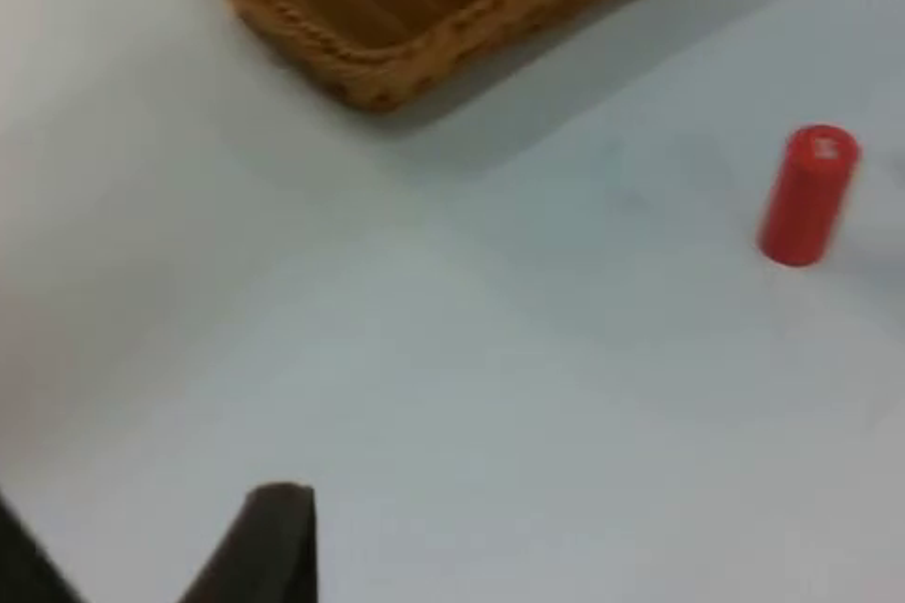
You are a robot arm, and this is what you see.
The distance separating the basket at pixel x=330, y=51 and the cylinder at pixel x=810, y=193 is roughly 22cm.
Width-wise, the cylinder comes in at 3cm.
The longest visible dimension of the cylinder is 7cm.
